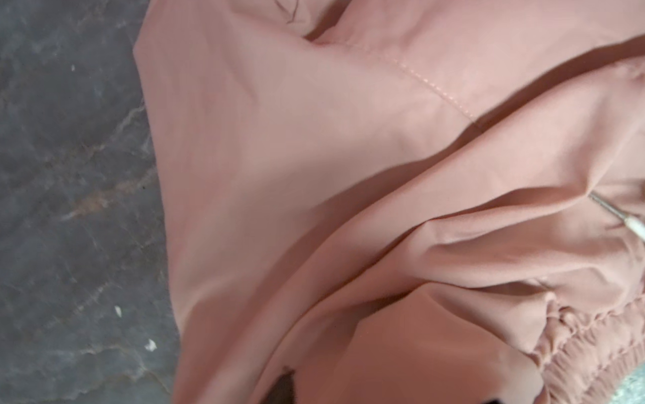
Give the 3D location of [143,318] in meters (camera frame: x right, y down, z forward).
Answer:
(-0.107, 0.067, 0.230)

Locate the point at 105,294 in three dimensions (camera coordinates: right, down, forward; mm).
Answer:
(-131, 54, 237)

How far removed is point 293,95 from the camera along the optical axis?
15.2 cm

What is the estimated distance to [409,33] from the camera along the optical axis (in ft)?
0.449

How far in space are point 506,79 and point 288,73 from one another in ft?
0.307

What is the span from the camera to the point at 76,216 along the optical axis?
0.245 meters

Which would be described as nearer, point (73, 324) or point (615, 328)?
point (615, 328)

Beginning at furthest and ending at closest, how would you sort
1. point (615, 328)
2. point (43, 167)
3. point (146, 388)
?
point (43, 167) > point (146, 388) > point (615, 328)

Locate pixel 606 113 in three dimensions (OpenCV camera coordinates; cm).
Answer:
(10.8, -3.2, 11.3)

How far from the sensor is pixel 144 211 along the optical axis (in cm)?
23.4

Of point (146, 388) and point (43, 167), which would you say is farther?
point (43, 167)

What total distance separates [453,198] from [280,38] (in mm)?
99

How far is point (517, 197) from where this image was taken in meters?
0.128

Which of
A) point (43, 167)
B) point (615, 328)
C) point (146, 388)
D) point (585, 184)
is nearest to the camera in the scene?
point (585, 184)

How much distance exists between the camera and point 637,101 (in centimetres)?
10.9

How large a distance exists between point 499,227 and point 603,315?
0.070 meters

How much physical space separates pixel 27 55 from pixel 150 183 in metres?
0.120

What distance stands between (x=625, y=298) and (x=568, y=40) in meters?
0.111

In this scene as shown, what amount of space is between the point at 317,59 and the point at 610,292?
0.158 m

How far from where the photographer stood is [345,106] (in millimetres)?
147

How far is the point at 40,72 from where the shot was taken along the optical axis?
0.257 metres

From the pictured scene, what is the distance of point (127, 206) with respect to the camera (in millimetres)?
237

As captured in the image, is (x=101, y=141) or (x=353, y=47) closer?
(x=353, y=47)
